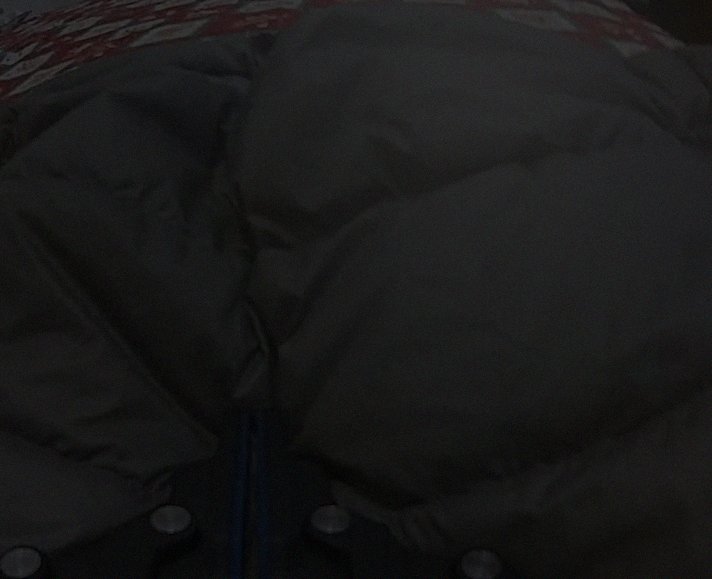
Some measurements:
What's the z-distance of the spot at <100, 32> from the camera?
59.9 centimeters
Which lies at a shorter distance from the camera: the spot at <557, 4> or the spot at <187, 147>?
The spot at <187, 147>
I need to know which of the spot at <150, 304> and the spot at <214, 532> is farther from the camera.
The spot at <150, 304>
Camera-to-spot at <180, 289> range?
11.0 centimeters
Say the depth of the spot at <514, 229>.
10.8 centimeters
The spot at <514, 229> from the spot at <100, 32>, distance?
75.4 centimeters
